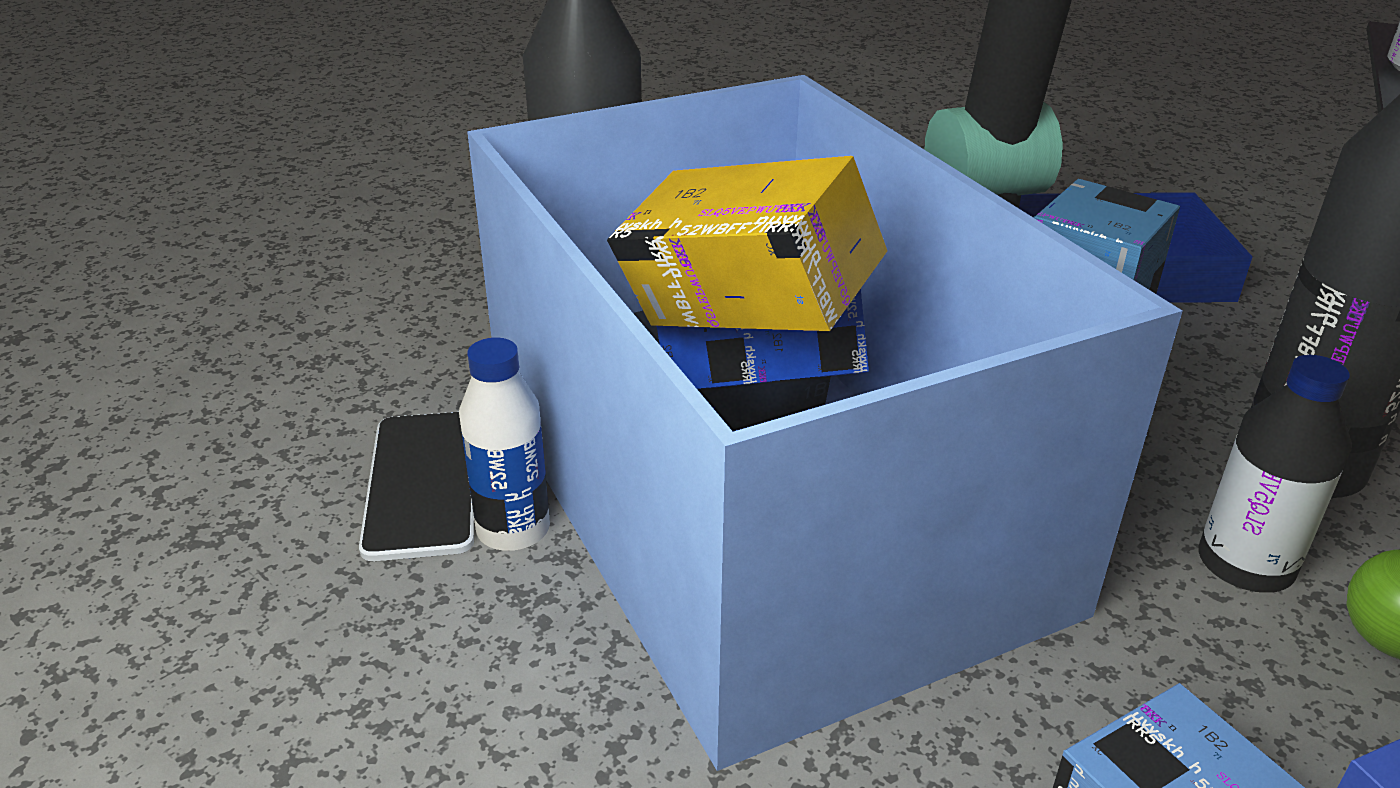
What's the camera depth reading for the spot at pixel (802, 616)? Answer: 57.0 cm
depth of the phone at (417, 490) Answer: 78.4 cm
What depth would a depth sensor at the camera report for the bottle at (503, 449)? Answer: 70.0 cm
Please tell me the depth of the spot at pixel (895, 562) as seen from the camera. Answer: 58.1 cm
